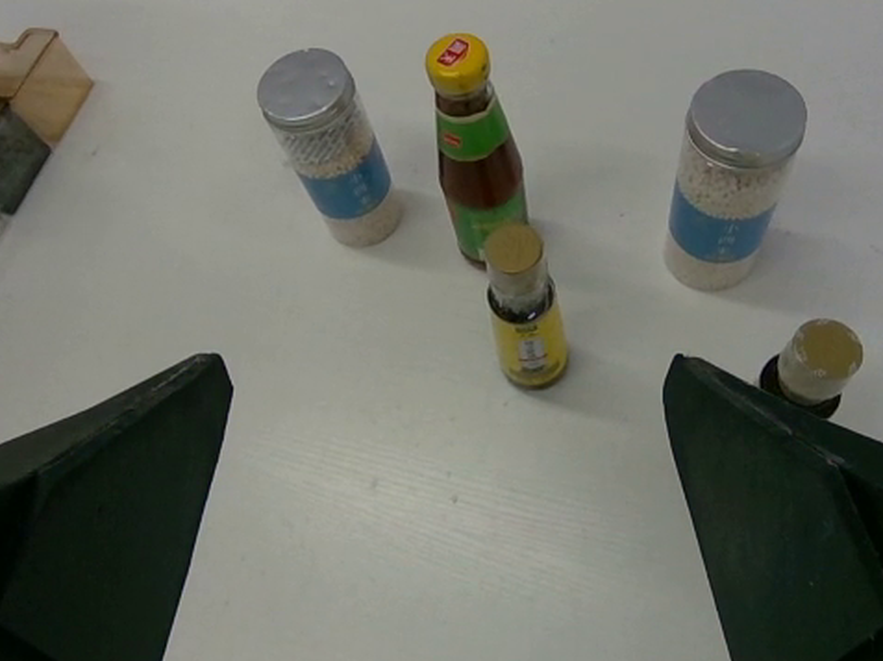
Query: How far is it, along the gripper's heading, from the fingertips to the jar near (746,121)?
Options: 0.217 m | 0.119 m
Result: 0.217 m
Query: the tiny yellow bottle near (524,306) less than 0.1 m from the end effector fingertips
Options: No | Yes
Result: No
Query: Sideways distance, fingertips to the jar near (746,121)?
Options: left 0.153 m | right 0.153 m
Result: right 0.153 m
